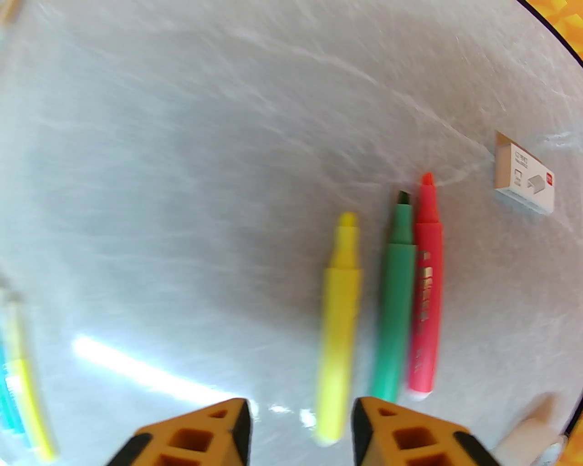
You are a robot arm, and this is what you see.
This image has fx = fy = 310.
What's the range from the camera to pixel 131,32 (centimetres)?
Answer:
Estimated at 12.4 centimetres.
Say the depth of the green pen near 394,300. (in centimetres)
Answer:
Close to 13.9 centimetres.
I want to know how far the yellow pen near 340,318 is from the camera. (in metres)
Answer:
0.135 metres or so.
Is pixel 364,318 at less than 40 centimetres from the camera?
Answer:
Yes.
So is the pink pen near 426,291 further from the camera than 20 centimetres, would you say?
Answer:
No.
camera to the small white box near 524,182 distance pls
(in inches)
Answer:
Somewhere near 5.7 inches.
